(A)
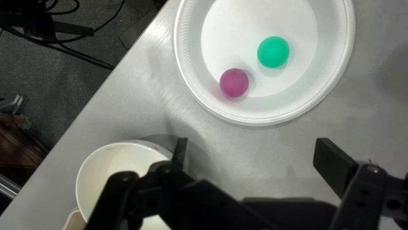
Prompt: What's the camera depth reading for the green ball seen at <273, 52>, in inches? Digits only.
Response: 11.4

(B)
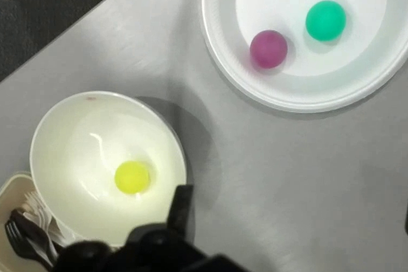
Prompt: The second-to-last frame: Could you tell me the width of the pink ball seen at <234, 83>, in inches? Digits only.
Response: 1.6

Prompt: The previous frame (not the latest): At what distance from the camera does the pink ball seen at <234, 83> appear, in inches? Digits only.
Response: 12.2

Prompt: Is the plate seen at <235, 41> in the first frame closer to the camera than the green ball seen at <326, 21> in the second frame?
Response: Yep.

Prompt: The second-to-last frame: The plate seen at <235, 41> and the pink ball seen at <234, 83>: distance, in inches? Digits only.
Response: 2.4

